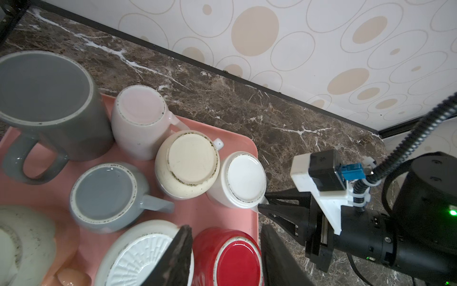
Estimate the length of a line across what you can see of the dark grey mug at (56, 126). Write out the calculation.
True size ≈ 13.4 cm
Opposite edges: (53, 53), (59, 172)
Size in the image = √((59 - 53)² + (172 - 53)²) = 119 px
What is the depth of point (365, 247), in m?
0.181
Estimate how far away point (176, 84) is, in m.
0.342
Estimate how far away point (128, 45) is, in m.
0.323
